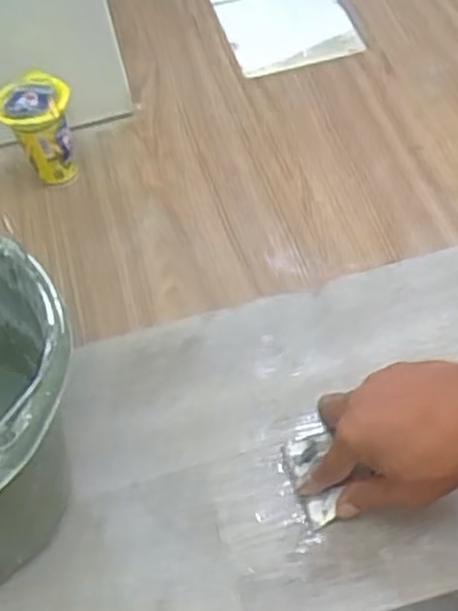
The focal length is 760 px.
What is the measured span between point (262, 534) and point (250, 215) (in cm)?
33.1

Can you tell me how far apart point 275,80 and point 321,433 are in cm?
46.9

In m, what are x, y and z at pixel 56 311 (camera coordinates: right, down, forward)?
(-0.101, 0.006, 0.462)

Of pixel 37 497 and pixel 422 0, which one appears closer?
pixel 37 497

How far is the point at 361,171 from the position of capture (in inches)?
30.18

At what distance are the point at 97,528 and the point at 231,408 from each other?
138 mm

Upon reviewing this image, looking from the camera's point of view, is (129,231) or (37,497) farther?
(129,231)

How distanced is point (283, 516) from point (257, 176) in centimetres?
37.7

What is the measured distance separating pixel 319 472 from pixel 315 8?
64.7cm

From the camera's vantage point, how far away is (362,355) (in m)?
0.622

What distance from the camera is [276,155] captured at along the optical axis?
803 millimetres

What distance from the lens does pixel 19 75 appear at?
78.5 cm

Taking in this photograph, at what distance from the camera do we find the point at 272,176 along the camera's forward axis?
787 mm

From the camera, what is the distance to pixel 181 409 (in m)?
0.607

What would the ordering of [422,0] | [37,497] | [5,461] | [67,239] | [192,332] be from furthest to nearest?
[422,0] > [67,239] > [192,332] > [37,497] > [5,461]

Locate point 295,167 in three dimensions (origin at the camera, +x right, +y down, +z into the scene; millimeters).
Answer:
(69, -135, 793)

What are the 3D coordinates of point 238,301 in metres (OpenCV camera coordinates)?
(0.009, -0.002, 0.676)

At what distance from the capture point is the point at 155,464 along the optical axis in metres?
0.577

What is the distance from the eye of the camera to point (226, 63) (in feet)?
2.976

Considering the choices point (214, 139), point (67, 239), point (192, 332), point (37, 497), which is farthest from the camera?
point (214, 139)

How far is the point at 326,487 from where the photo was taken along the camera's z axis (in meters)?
0.516

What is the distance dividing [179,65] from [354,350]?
0.437m

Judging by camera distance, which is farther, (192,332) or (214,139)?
(214,139)
